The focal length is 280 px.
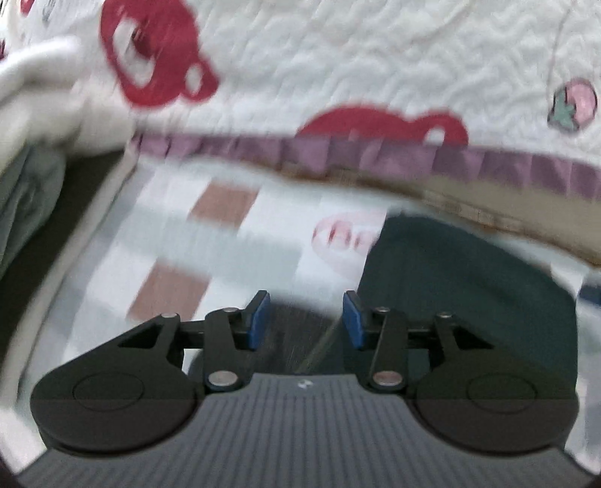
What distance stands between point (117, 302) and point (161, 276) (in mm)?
61

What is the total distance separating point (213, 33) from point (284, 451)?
35.7 cm

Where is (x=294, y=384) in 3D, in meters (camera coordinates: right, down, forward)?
(-0.002, 0.035, 0.060)

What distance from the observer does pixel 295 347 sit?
0.748ft

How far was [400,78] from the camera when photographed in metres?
0.242

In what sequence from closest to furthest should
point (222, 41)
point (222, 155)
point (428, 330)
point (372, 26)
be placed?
point (428, 330) < point (372, 26) < point (222, 41) < point (222, 155)

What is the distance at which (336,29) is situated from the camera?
22.2cm

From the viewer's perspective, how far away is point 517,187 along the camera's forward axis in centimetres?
27.0

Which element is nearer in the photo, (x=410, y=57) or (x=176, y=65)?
(x=410, y=57)

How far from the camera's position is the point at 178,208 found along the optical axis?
1.074 feet

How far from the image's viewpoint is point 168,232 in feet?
0.997

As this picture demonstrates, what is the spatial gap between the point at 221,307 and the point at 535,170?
380 millimetres

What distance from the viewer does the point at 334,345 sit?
0.744ft

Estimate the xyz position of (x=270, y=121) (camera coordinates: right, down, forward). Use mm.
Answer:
(-41, -140, 322)

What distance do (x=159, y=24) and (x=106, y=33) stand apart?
0.372 ft

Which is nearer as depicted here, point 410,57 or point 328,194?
point 410,57

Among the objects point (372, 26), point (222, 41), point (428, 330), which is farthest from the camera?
point (222, 41)

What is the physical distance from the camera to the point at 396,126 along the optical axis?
281mm

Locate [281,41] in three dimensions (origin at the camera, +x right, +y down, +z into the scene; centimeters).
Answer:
(-2.4, -20.6, 24.4)

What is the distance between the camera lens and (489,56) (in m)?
0.187

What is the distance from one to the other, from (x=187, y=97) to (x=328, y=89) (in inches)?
7.67

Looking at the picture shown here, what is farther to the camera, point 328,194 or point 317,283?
point 328,194

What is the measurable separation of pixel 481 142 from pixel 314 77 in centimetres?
19.7
